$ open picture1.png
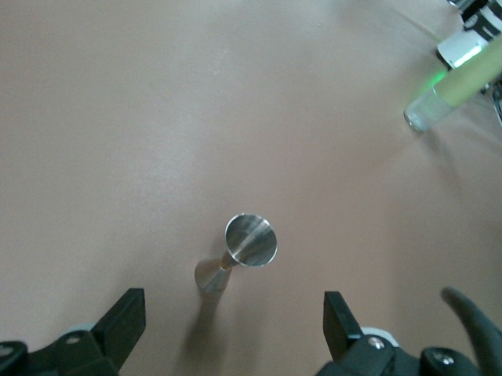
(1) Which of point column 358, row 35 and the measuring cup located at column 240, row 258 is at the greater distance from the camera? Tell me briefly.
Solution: That would be point column 358, row 35.
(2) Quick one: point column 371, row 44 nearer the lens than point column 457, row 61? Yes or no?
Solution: Yes.
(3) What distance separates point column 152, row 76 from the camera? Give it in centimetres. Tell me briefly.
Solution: I'd estimate 45.7 centimetres.
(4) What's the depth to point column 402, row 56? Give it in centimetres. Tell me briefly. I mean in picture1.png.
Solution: Maybe 90.0 centimetres.
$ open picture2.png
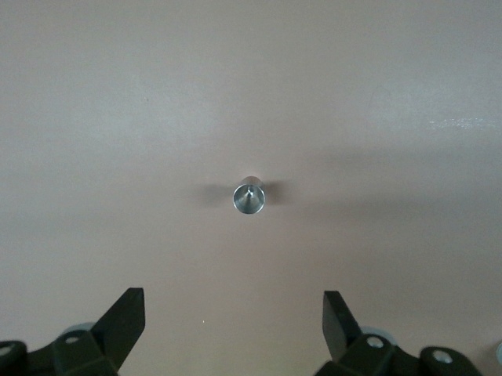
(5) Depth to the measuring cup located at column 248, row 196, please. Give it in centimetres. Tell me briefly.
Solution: 47.6 centimetres.
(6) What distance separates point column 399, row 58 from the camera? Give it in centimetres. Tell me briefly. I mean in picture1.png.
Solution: It's about 87.9 centimetres away.
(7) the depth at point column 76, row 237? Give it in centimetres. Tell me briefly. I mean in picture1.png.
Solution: The camera is 30.9 centimetres from point column 76, row 237.
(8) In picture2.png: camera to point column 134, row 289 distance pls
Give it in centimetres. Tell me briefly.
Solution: Depth: 15.6 centimetres.
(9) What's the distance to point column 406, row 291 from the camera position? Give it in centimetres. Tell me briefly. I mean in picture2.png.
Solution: Point column 406, row 291 sits about 60.9 centimetres away.
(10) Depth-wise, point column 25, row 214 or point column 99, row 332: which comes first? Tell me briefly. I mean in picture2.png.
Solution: Point column 99, row 332 is closer to the camera.
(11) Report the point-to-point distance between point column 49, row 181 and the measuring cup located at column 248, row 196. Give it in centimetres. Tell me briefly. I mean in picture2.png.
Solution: Roughly 40.5 centimetres in a straight line.
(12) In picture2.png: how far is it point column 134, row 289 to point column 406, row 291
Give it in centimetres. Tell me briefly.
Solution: I'd say 60.5 centimetres.
